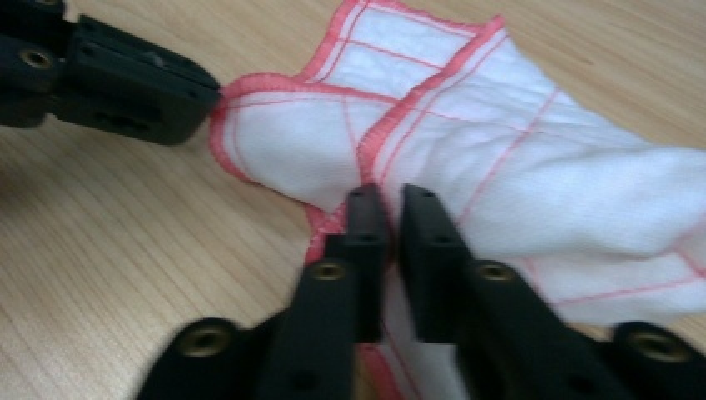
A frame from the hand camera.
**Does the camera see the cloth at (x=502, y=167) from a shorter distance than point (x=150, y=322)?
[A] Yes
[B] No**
[A] Yes

